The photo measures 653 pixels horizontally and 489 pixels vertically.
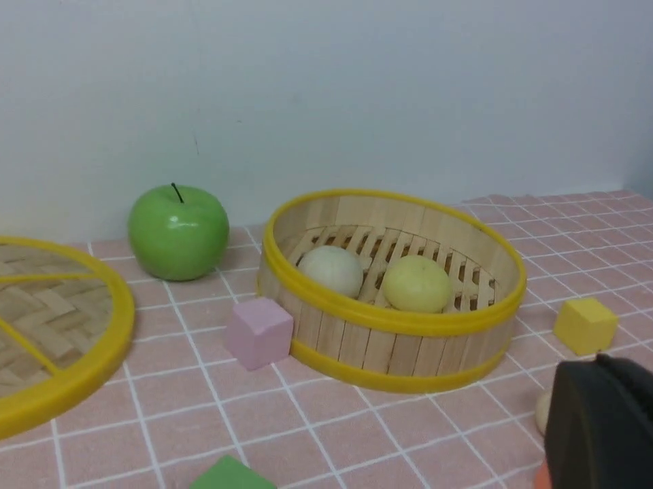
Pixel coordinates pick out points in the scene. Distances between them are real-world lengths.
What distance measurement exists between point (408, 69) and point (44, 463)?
0.493 meters

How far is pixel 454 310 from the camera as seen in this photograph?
0.493 meters

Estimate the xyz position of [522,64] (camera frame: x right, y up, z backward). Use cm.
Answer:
(23.4, 21.5, -72.7)

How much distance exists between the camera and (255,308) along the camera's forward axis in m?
0.439

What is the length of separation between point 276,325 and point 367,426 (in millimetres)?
93

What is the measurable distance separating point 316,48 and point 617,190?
2.083 ft

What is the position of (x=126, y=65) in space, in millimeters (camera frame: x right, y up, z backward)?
(-159, 143, -501)

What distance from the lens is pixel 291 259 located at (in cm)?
52.9

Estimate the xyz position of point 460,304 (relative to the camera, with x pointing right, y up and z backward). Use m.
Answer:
(0.112, -0.050, -0.508)

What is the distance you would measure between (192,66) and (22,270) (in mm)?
216

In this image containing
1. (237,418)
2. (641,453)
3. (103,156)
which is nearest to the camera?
(641,453)

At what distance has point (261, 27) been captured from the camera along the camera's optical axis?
0.542m

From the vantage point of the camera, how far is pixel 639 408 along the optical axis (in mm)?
95

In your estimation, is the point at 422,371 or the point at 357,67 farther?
the point at 357,67

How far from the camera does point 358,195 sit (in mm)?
600

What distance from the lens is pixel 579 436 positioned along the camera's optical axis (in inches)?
3.72

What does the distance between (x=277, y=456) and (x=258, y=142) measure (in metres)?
0.322

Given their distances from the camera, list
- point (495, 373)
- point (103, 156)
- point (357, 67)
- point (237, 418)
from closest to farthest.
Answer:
point (237, 418) < point (495, 373) < point (103, 156) < point (357, 67)

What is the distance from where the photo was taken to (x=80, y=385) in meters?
0.373

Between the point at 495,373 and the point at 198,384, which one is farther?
the point at 495,373

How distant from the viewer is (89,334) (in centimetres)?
40.2

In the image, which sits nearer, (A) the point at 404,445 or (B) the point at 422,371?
(A) the point at 404,445

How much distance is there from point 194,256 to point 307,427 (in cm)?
17.4
